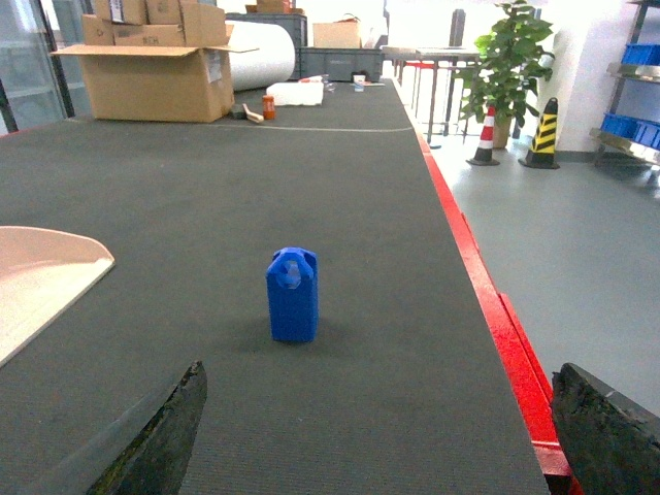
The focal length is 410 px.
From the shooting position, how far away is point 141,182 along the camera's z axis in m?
0.885

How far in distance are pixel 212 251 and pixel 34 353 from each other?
0.262m

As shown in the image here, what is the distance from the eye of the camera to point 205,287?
51.9 cm

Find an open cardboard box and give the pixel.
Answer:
(156,77)

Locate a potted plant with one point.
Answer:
[505,53]

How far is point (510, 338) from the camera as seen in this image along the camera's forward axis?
16.60 inches

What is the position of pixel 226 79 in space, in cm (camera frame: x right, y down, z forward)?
(-40.1, -61.5, 142.6)

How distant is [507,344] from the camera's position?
16.22 inches

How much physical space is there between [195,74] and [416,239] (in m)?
0.939

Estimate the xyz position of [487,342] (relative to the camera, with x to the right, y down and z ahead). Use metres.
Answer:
(0.150, 0.090, 0.426)

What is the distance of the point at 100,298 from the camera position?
0.493m

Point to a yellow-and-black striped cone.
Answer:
[543,135]

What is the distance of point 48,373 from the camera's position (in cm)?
38.1

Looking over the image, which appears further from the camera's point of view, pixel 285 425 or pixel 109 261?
pixel 109 261

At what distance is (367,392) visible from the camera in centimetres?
36.5

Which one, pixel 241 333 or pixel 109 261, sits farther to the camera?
pixel 109 261

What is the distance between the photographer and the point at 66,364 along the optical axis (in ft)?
1.287

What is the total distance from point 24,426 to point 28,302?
195mm

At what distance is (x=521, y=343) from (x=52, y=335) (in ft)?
1.597

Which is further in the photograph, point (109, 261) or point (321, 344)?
point (109, 261)
